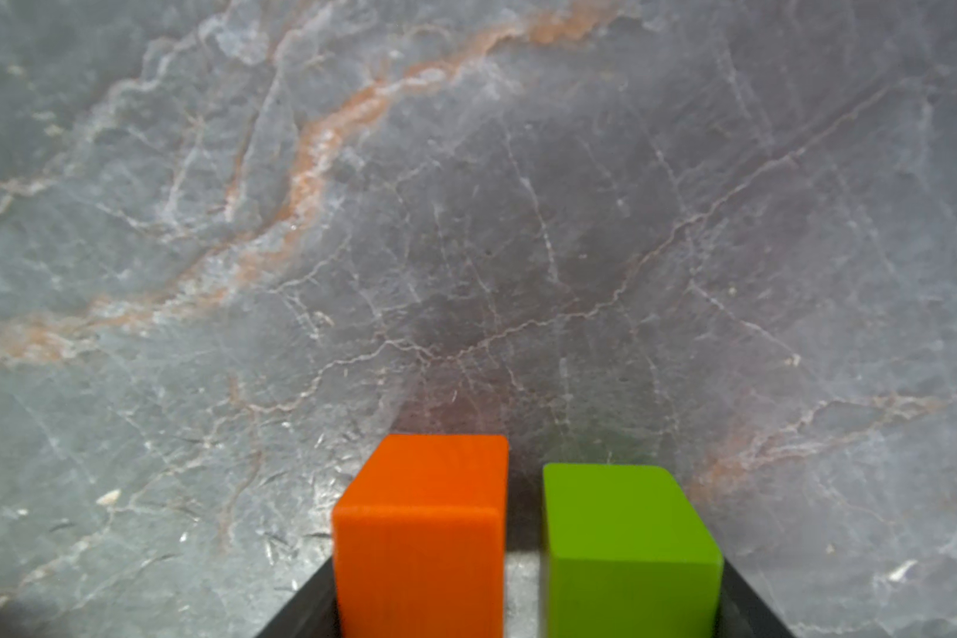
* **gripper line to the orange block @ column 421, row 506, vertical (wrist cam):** Up 35 millimeters.
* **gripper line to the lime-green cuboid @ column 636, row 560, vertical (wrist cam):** Up 29 millimeters.
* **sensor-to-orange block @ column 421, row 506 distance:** 66 millimeters.
